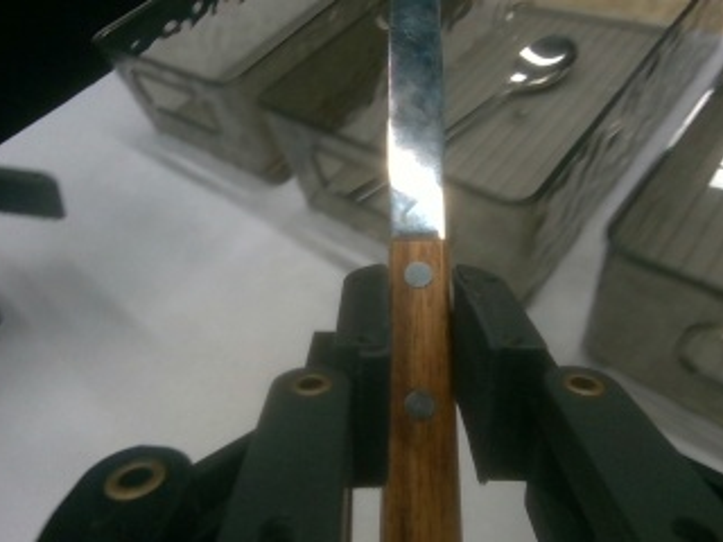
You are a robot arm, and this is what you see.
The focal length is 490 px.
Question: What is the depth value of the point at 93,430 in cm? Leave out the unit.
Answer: 24.3

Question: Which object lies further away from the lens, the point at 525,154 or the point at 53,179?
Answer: point at 525,154

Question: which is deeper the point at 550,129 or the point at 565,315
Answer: point at 550,129

